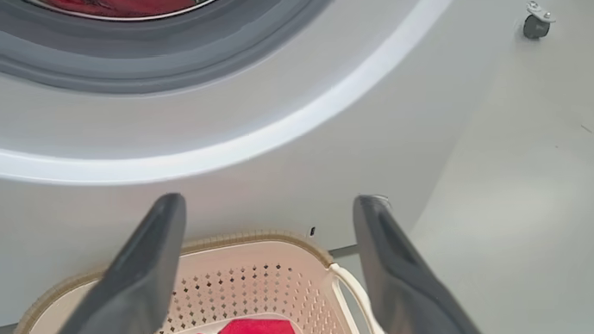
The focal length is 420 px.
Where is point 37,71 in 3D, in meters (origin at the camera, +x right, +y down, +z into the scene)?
(-0.161, -0.058, 0.249)

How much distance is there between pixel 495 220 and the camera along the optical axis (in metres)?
0.600

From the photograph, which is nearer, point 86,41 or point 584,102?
point 86,41

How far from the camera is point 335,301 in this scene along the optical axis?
372 mm

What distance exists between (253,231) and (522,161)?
48.8 centimetres

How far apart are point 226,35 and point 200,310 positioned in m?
0.282

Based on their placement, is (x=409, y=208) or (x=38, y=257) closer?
(x=38, y=257)

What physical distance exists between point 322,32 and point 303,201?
175 millimetres

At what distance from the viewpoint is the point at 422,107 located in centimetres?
35.9

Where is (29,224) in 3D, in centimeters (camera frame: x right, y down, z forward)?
(-20.7, 4.5, 31.9)

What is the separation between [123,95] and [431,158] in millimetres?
293

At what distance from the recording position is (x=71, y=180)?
0.984 ft

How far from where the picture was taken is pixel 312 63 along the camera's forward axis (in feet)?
1.014

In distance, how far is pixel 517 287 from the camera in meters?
0.534

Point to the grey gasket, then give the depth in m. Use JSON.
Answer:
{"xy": [114, 69], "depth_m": 0.266}

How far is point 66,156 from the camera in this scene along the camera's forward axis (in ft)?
0.988

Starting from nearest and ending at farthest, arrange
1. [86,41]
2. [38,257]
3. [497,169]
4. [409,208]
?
[86,41] < [38,257] < [409,208] < [497,169]

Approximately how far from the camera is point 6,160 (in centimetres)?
28.0
